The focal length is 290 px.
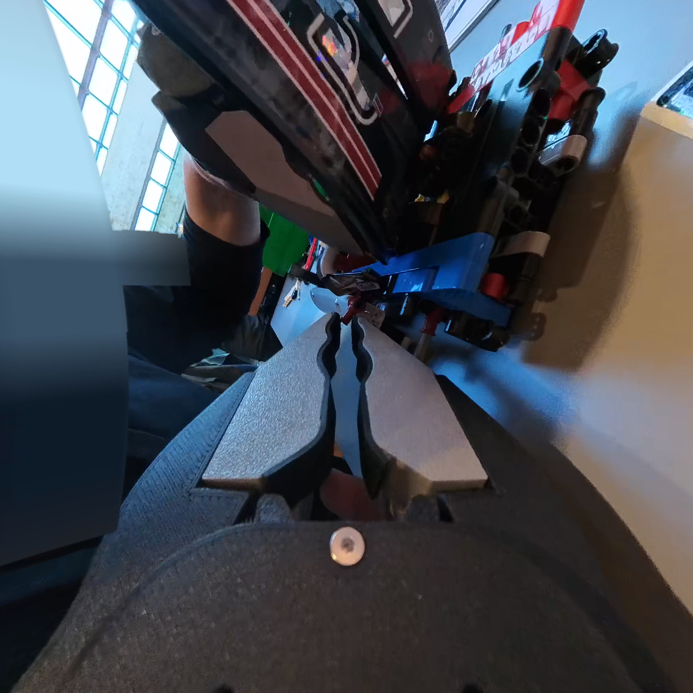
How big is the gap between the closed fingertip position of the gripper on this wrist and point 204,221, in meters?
0.213

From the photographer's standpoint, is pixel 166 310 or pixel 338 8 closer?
pixel 338 8

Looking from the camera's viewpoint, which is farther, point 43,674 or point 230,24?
point 230,24

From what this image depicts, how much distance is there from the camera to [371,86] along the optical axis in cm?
8.6

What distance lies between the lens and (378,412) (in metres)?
0.082

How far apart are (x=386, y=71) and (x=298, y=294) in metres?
0.534

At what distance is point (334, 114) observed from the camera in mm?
80

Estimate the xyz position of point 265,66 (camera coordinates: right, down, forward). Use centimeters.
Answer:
(-1.9, -6.5, 6.7)

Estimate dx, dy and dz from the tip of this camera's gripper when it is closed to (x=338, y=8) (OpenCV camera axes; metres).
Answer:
(-0.002, -0.076, -0.075)

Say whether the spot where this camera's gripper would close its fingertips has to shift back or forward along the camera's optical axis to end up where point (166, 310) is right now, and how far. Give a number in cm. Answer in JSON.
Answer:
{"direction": "forward", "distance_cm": 18.8}

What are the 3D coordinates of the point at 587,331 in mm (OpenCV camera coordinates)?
(75, -5, 91)

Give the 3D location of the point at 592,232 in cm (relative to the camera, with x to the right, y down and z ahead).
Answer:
(8.4, -3.9, 9.9)

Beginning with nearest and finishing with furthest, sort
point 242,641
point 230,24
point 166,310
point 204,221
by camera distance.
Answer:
point 242,641
point 230,24
point 204,221
point 166,310

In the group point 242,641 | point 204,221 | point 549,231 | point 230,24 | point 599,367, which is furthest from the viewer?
point 204,221

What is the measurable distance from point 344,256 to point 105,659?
15.9 cm

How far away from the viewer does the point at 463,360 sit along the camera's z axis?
13.4 centimetres

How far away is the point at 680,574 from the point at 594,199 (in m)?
0.109

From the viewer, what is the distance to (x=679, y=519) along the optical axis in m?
0.062

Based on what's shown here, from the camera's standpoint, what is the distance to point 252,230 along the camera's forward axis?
30.5cm

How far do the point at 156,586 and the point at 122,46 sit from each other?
24.177ft

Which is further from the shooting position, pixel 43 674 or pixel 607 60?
pixel 607 60

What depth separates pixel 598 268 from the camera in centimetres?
9.4

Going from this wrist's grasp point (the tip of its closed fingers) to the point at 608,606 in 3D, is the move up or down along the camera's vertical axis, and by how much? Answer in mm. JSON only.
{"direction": "down", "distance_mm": 55}

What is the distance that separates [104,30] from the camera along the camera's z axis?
4318mm

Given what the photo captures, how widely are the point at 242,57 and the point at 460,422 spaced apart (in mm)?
101

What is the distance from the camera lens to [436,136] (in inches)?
3.76

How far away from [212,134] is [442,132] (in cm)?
12.0
